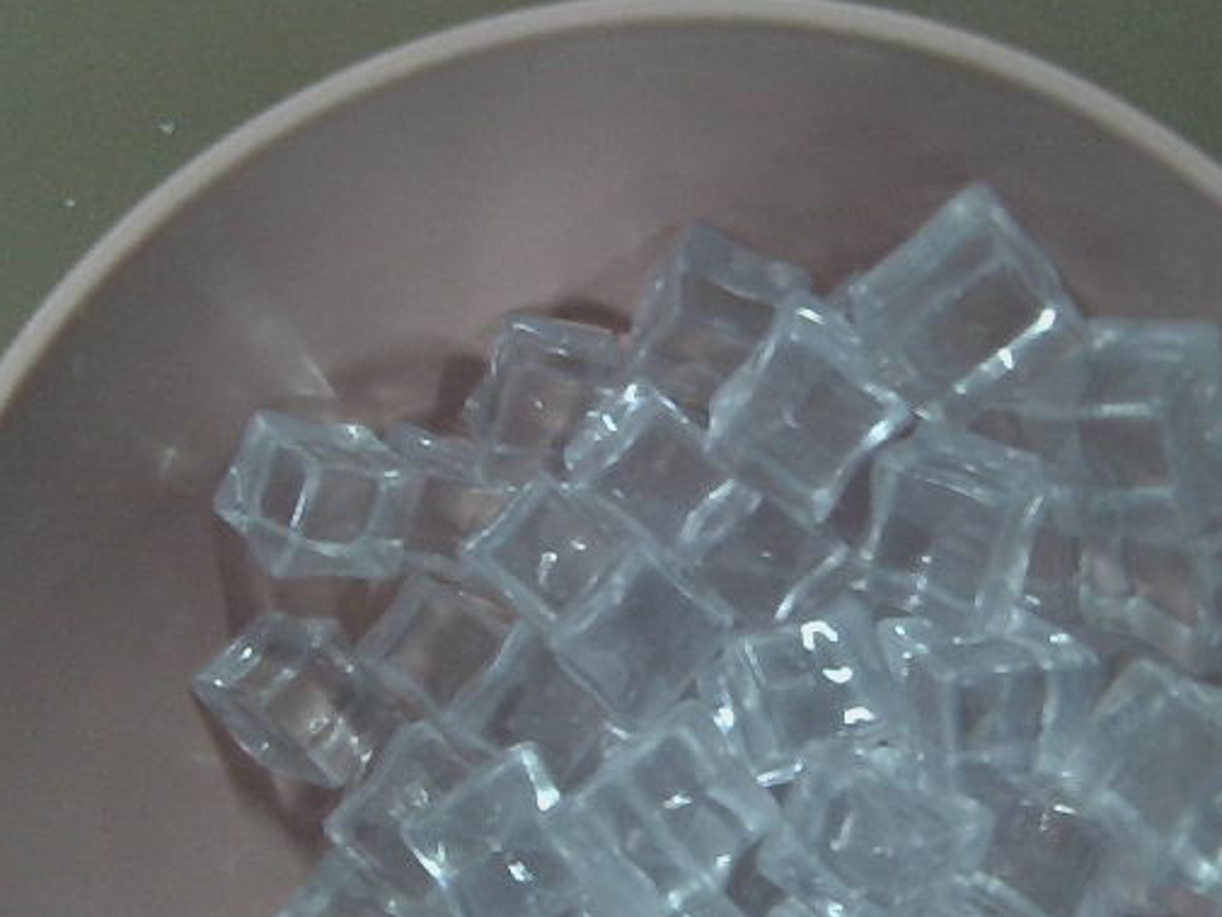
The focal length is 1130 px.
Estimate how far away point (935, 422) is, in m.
0.17
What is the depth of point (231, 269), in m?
0.15
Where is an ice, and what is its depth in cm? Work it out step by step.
Location: (318, 499)
Edge pixels: (220, 486), (412, 514)
Size in pixels = sqrt((412 - 220)**2 + (514 - 486)**2) = 194 px
Physical size ~ 2.9 cm
Depth = focal length * physical size / size in pixels = 1130 * 2.9 / 194 = 16.9 cm
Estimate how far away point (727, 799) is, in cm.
16.3
